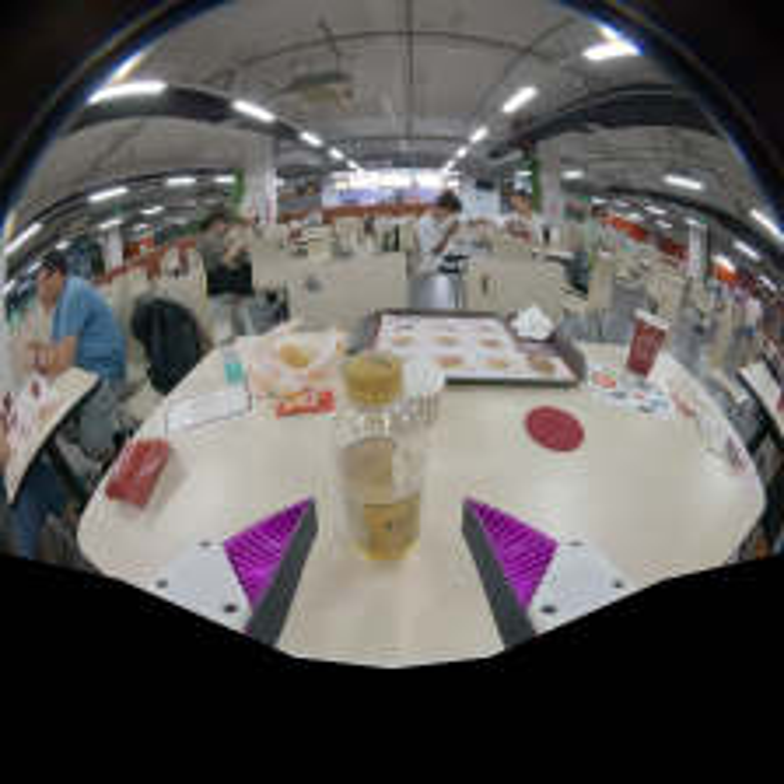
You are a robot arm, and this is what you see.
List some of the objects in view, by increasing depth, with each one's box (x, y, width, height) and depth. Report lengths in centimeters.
small clear bottle: [332, 350, 95, 210]; 16.5 cm
red coaster: [525, 406, 59, 46]; 38.1 cm
crumpled food wrapper: [252, 318, 94, 81]; 41.5 cm
red sauce packet: [276, 388, 56, 28]; 42.5 cm
white paper card: [164, 382, 92, 56]; 42.9 cm
red paper cup: [626, 312, 42, 66]; 43.0 cm
small clear bottle: [220, 336, 25, 49]; 46.7 cm
black serving tray: [346, 308, 242, 77]; 57.9 cm
crumpled white napkin: [511, 304, 42, 36]; 60.9 cm
black backpack: [130, 298, 70, 98]; 88.9 cm

